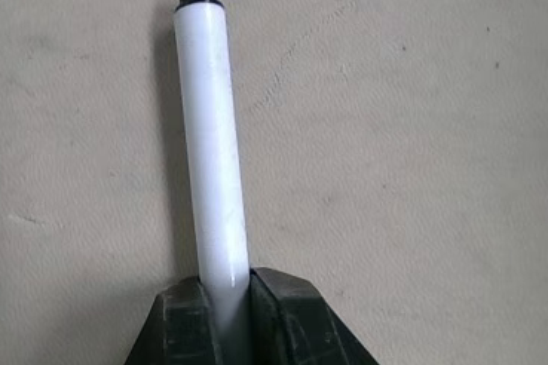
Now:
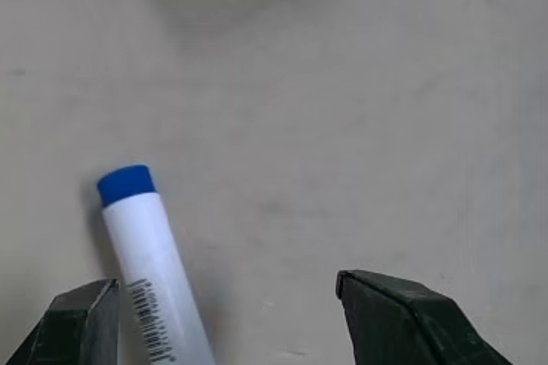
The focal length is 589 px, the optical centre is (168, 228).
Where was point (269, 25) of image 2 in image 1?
out of view
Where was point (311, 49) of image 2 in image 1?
out of view
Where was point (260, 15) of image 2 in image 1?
out of view
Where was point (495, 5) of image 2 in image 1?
out of view
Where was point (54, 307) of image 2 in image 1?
on the gripper
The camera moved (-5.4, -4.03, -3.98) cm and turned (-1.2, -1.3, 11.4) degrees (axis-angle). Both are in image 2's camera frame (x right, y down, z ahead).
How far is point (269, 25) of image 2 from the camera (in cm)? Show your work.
Match in image 1: out of view, so can't triangulate
Depth by eye ≈ 15.0 cm
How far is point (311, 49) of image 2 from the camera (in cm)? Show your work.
Match in image 1: out of view, so can't triangulate
Depth by eye ≈ 15.0 cm
